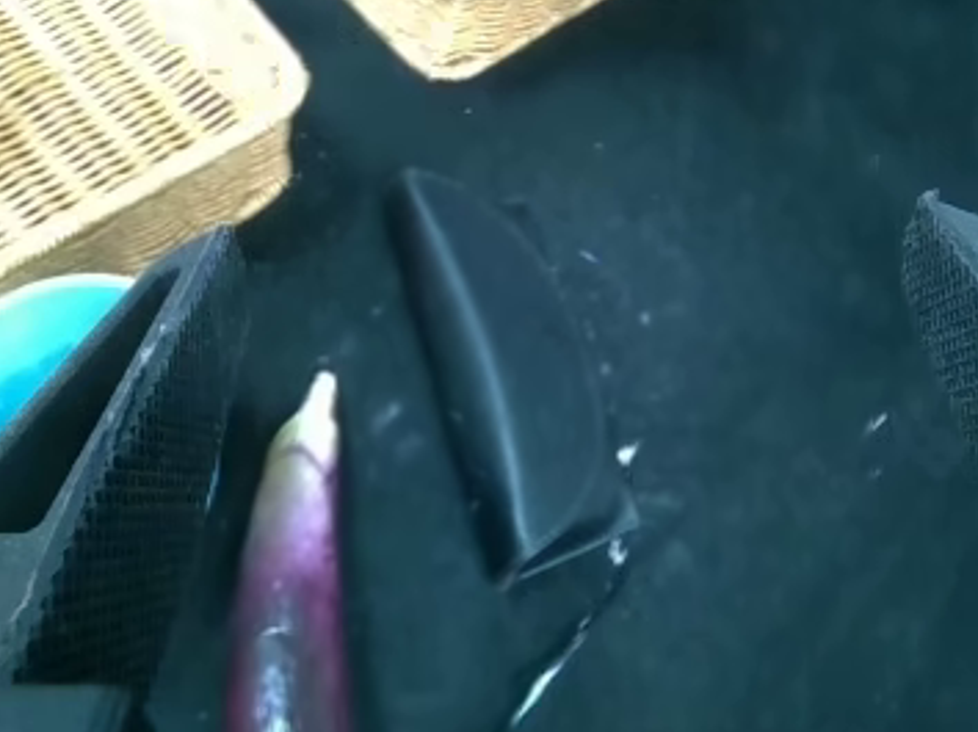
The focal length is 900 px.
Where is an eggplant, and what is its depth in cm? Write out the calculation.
Pixel: (294, 581)
Opposite edges: (241, 567), (338, 567)
Size in the image = 338 - 241 = 97 px
Actual size ≈ 3.2 cm
Distance = focal length × actual size / size in the image = 900 × 3.2 / 97 = 29.7 cm
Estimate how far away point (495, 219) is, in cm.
39.7
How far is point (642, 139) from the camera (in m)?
0.48
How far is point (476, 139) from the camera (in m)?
0.45
